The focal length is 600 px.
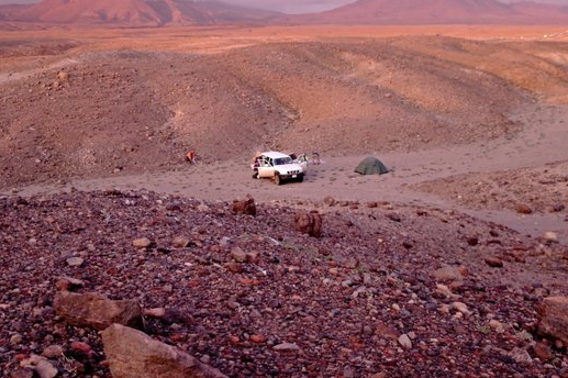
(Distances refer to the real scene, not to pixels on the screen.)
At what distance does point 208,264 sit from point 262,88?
90.8ft

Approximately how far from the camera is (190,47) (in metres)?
67.3

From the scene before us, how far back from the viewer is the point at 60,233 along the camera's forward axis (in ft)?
28.0

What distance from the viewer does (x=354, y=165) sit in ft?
82.5

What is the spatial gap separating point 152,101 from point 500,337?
86.0ft

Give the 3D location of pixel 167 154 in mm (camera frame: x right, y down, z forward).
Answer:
(-5088, -1514, 25837)

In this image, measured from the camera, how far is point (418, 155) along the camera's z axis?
26558 millimetres

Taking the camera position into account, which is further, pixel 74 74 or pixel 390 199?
pixel 74 74

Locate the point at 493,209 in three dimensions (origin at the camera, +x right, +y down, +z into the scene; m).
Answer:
(6.07, 0.58, 17.60)

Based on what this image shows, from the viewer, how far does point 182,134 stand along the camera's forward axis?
91.2 ft

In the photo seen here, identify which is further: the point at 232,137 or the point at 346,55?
the point at 346,55

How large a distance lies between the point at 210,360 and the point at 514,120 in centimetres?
3329

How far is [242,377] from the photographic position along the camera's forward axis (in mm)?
5287

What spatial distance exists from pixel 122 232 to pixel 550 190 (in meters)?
14.3

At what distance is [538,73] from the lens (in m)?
49.3

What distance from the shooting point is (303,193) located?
20.5m

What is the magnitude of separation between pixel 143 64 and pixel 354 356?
1310 inches

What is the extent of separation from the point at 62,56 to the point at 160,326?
4384 centimetres

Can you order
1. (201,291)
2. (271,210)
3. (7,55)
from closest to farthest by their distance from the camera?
(201,291) → (271,210) → (7,55)

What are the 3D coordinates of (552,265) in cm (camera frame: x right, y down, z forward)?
(535, 152, 1226)

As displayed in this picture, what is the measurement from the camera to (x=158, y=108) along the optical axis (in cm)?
3004

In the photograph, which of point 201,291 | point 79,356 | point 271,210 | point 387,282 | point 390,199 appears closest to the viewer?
point 79,356

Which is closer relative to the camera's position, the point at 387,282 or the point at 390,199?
the point at 387,282
